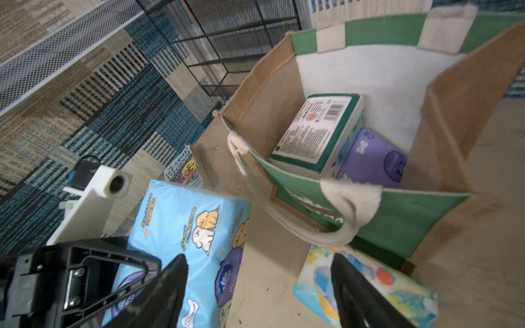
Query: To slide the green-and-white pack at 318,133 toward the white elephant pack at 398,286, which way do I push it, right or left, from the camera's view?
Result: right
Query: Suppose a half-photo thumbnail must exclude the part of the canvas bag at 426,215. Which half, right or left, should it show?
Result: left
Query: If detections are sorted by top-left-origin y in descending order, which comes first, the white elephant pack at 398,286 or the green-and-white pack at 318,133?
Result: the white elephant pack
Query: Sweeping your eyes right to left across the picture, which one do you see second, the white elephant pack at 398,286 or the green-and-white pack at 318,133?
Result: the green-and-white pack
